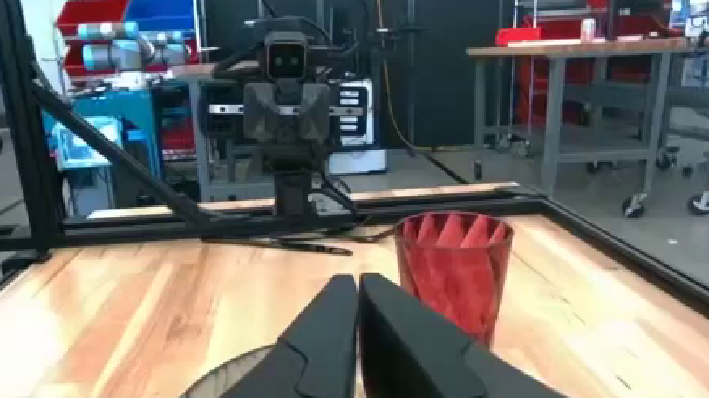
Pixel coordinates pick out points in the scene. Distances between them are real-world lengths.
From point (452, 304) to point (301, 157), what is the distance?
38.0cm

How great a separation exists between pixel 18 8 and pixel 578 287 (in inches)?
29.57

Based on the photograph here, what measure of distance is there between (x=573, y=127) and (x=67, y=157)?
3.34 metres

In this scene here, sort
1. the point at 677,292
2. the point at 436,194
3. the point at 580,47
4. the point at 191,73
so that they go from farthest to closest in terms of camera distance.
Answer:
1. the point at 580,47
2. the point at 191,73
3. the point at 436,194
4. the point at 677,292

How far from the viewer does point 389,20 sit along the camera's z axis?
4387 millimetres

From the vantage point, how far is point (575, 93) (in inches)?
147.55

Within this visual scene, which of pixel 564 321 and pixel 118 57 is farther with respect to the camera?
pixel 118 57

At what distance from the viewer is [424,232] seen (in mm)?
443

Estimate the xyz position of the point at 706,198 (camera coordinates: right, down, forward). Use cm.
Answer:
(209.0, -0.3, 332.6)

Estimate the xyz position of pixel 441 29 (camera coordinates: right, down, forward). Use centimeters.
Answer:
(69.8, -138.9, 441.2)

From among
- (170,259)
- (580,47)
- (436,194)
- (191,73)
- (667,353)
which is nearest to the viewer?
(667,353)

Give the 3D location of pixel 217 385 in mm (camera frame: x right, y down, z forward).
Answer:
(-103, 140, 383)

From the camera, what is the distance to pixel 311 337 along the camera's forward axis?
74 millimetres

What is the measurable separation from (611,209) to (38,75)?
11.030ft

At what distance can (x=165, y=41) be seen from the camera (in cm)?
289.2

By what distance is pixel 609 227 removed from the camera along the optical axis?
310.6cm

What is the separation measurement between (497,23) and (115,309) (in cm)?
442.3

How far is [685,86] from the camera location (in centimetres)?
353.9

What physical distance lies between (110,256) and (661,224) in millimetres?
3250

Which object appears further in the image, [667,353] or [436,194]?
[436,194]

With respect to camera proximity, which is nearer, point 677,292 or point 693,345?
point 693,345

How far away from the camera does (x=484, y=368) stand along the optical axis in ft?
0.22

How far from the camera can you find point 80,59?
2.94 metres
